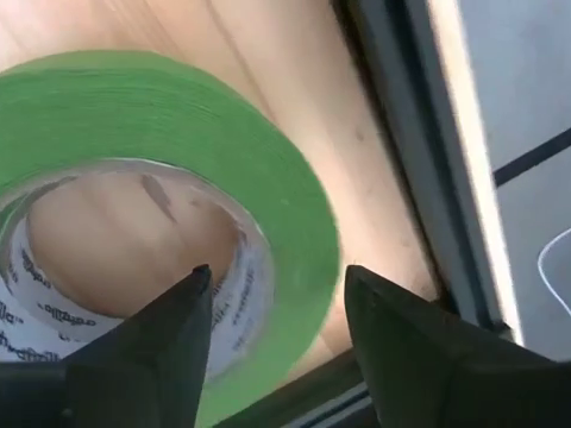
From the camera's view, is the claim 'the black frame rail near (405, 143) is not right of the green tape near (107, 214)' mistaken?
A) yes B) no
A
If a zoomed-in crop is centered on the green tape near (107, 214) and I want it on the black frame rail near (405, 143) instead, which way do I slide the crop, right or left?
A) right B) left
A
